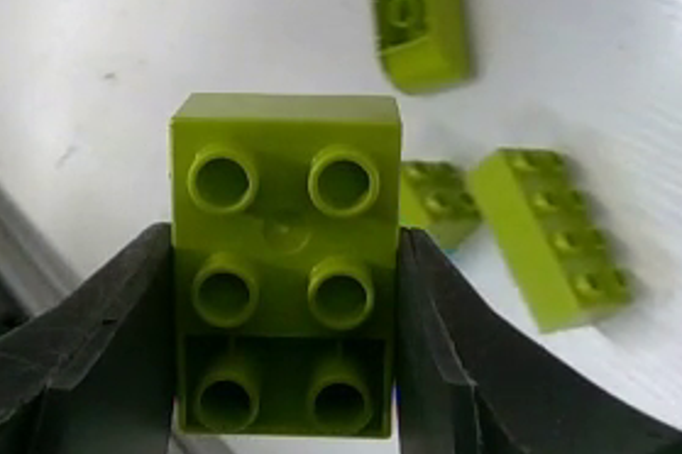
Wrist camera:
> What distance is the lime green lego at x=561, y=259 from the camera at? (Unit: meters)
I'd say 0.320 m.
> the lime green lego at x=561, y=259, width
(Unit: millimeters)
That'd be about 36 mm.
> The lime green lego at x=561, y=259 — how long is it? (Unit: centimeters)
It's 6.5 cm long.
